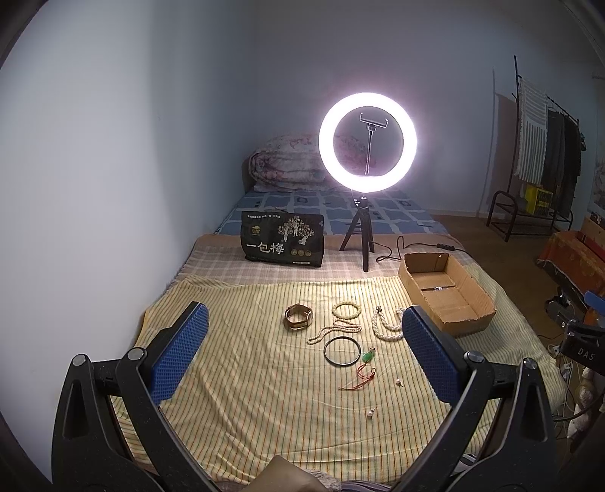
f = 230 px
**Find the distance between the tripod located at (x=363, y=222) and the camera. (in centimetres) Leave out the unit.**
63.6

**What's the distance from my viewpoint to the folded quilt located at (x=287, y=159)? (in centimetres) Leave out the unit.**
128.3

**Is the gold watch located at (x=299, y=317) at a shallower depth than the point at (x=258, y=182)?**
yes

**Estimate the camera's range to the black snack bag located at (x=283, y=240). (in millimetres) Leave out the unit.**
647

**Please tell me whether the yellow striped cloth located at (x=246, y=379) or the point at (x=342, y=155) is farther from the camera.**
point at (x=342, y=155)

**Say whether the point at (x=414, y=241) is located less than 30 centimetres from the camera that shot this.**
no

